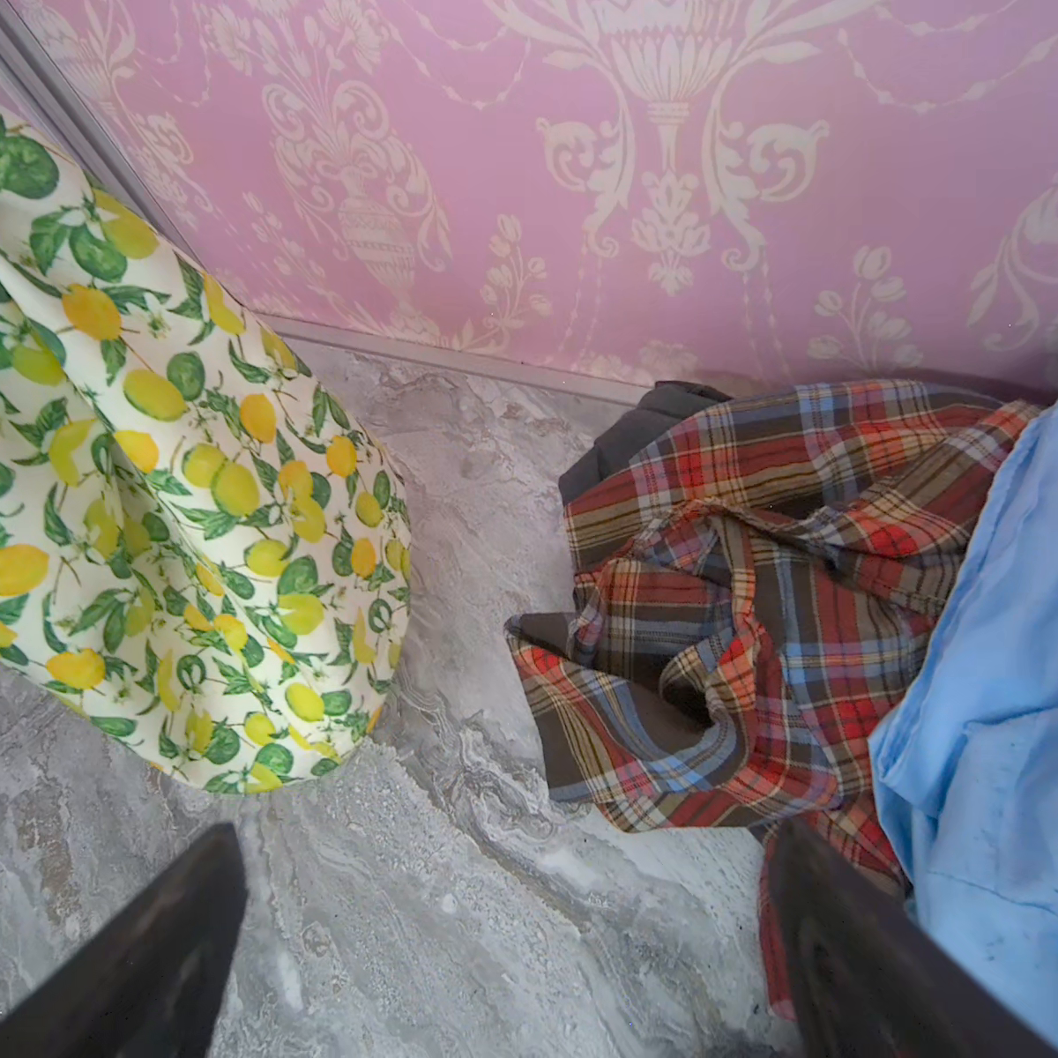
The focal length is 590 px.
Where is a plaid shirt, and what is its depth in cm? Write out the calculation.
Pixel: (770, 548)
Edge pixels: (684, 825), (811, 385)
Span in pixels = √((811 - 684)² + (825 - 385)²) = 458 px
Real span ≈ 25.9 cm
Distance from the camera = focal length · real span / span in pixels = 590 · 25.9 / 458 = 33.4 cm
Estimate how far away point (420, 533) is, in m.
0.530
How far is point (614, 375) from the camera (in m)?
0.572
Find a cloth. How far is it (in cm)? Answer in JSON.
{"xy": [87, 450], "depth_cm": 26.9}
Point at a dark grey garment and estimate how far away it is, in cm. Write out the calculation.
Pixel: (669, 402)
Edge pixels: (559, 479), (703, 385)
Span in pixels = √((703 - 559)² + (479 - 385)²) = 172 px
Real span ≈ 12.4 cm
Distance from the camera = focal length · real span / span in pixels = 590 · 12.4 / 172 = 42.5 cm
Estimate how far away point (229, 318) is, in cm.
27.5
